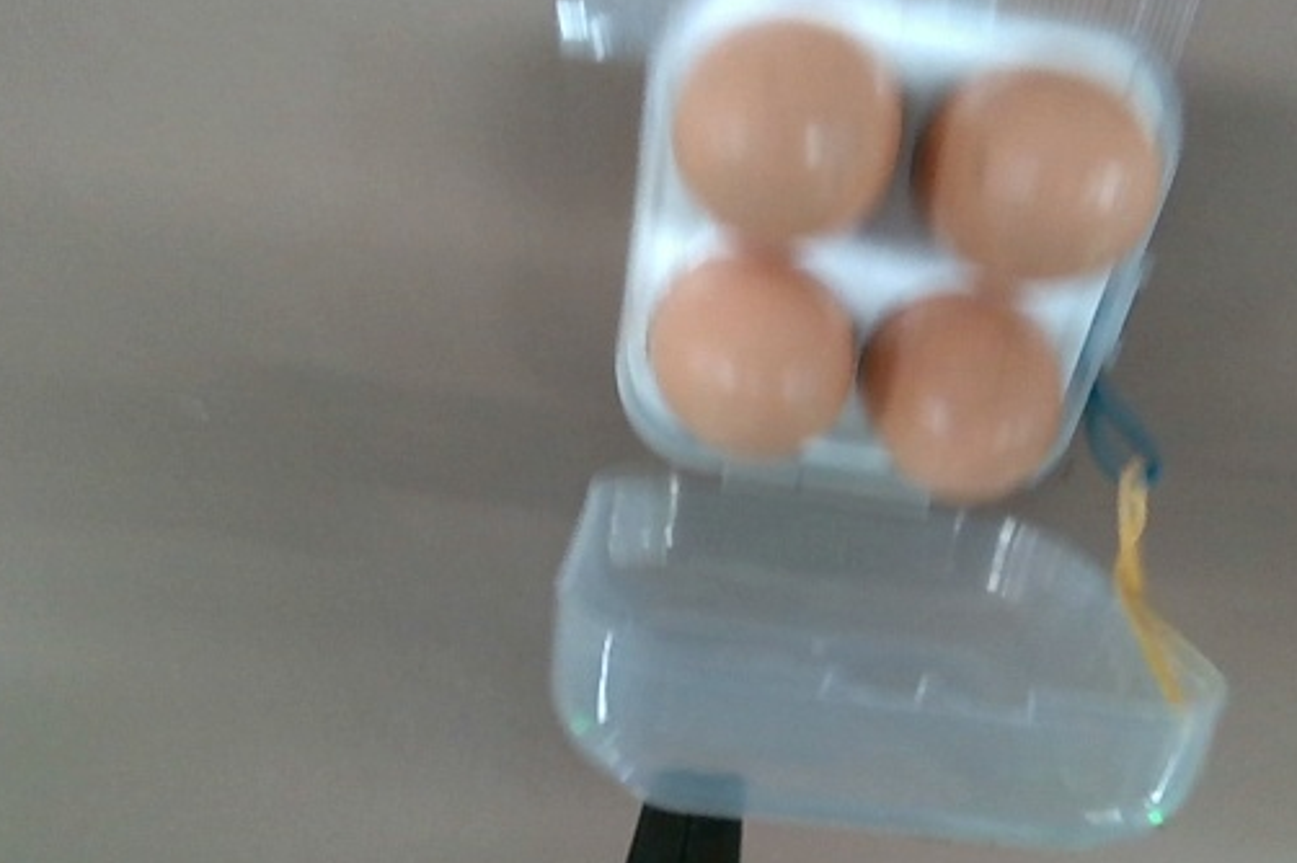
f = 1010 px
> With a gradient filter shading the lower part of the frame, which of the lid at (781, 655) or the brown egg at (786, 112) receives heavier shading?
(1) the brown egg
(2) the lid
(2)
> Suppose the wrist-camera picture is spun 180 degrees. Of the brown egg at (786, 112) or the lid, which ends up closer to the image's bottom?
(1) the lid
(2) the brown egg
(2)
